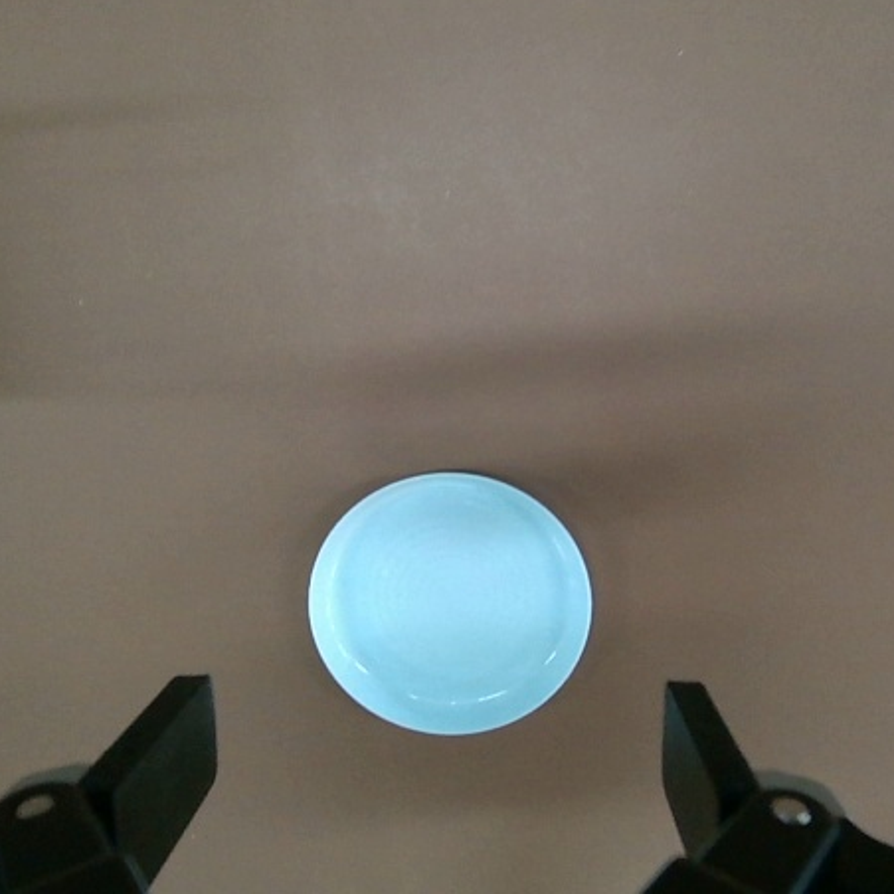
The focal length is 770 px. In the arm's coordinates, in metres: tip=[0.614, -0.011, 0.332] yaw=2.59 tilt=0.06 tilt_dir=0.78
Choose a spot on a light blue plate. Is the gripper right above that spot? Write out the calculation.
Light blue plate: pixel (449, 606)
Going straight down, the gripper lands at: (482, 425)
Gap right in the picture ~ -0.023 m
Gap up in the picture ~ -0.122 m
Picture right, in the arm's axes = (cos(yaw), sin(yaw)) = (cos(2.59), sin(2.59)) = (-0.852, 0.524)
Picture up, in the arm's axes = (-sin(yaw), cos(yaw)) = (-0.524, -0.852)
Move = gap right * picture right + gap up * picture up = -0.023 * (-0.852, 0.524) + (-0.122) * (-0.524, -0.852) = (0.084, 0.092) m
New position = tip + move = (0.614, -0.011) + (0.084, 0.092) = (0.698, 0.081) m
Length of the move = sqrt(0.084**2 + 0.092**2) = 0.125 m
Lined up (within 0.02 m)? 0.125 >= 0.02, so no
